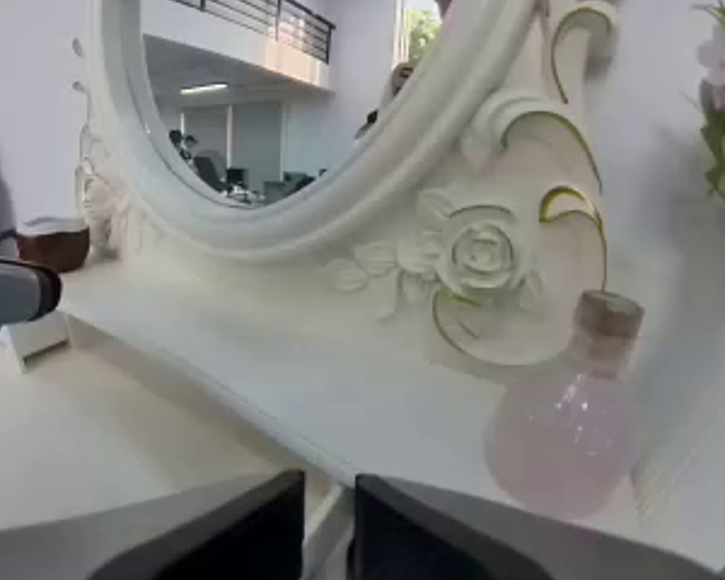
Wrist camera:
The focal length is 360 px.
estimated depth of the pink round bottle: 0.153 m
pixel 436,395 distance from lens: 0.250 m
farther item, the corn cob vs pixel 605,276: Not visible
